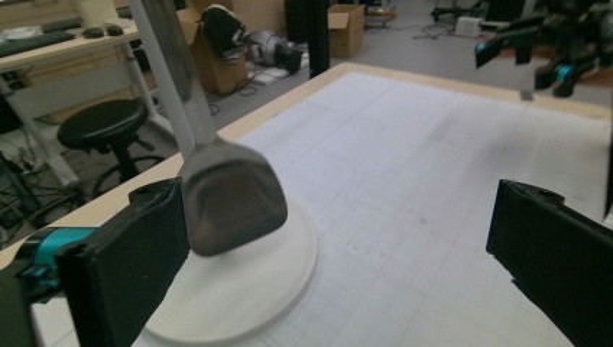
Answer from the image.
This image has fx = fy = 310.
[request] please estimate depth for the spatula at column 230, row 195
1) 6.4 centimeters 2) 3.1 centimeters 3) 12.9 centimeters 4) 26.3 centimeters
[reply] 4) 26.3 centimeters
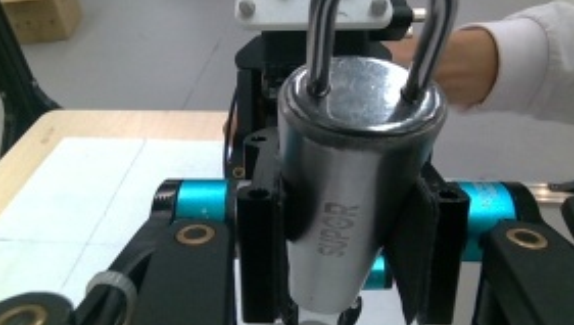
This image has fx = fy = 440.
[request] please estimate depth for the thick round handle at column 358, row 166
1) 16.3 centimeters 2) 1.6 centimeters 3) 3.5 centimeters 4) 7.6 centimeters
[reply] 4) 7.6 centimeters
